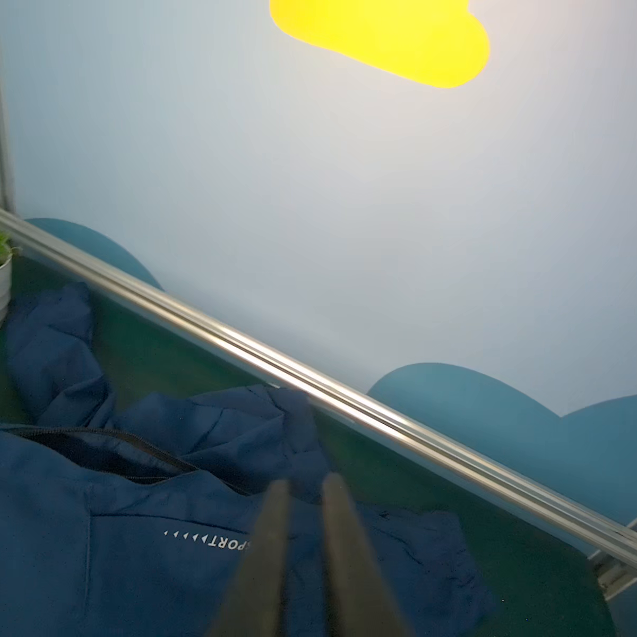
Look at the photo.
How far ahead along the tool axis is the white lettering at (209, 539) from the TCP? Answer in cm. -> 15.0
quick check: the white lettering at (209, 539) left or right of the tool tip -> left
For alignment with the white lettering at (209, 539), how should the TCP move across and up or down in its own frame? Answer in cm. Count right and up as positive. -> -8.4, -26.7
